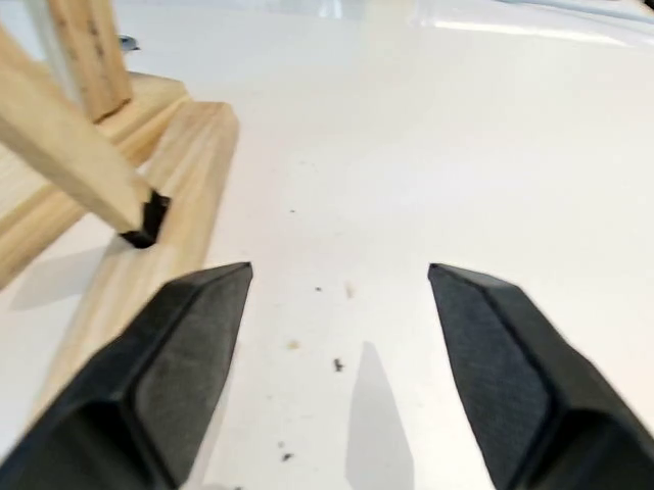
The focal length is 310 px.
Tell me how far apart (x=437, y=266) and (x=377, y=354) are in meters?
0.050

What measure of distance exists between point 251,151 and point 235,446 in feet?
0.574

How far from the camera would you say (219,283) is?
7.8 centimetres

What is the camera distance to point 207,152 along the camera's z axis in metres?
0.174

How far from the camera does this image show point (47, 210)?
0.159 m

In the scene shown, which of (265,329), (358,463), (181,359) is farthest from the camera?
(265,329)

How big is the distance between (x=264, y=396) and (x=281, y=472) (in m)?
0.025

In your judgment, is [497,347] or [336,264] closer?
[497,347]

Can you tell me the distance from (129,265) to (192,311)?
0.085 m

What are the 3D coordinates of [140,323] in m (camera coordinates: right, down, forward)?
(-0.037, 0.012, 0.061)

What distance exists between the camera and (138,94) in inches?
7.91

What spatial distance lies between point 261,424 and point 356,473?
1.46 inches

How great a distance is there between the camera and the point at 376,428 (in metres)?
0.112

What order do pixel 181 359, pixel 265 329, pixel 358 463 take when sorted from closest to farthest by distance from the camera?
pixel 181 359 < pixel 358 463 < pixel 265 329

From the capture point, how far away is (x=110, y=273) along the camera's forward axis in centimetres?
12.8

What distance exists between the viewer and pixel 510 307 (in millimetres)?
65

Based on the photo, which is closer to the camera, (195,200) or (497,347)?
(497,347)

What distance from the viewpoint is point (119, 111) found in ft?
0.618

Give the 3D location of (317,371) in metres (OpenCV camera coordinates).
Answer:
(-0.005, 0.044, 0.124)

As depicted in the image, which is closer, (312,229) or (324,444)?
(324,444)

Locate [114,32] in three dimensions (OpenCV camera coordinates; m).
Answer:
(-0.120, -0.127, 0.170)

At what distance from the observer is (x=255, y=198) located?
0.606 feet

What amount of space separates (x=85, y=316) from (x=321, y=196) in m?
0.125
